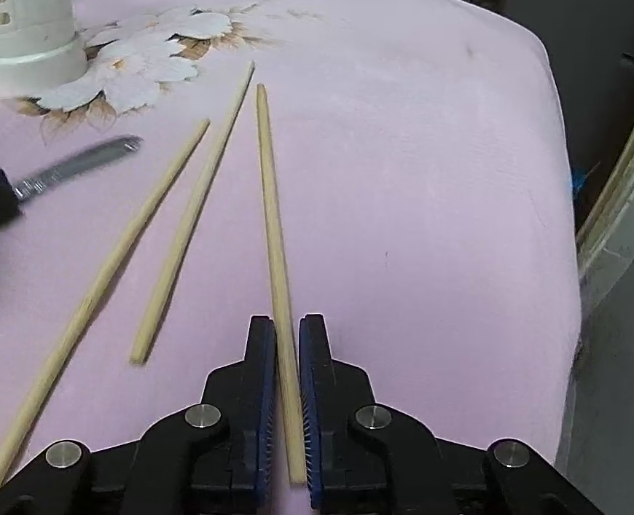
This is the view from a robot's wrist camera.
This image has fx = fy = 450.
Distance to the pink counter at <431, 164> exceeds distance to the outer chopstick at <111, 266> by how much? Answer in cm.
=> 5.7
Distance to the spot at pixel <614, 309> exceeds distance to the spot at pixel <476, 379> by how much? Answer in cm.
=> 74.6
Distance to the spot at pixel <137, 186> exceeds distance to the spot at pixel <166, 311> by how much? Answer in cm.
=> 3.7
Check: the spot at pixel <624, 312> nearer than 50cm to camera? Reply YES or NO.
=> NO
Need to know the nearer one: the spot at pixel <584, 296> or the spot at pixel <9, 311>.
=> spot at pixel <9, 311>
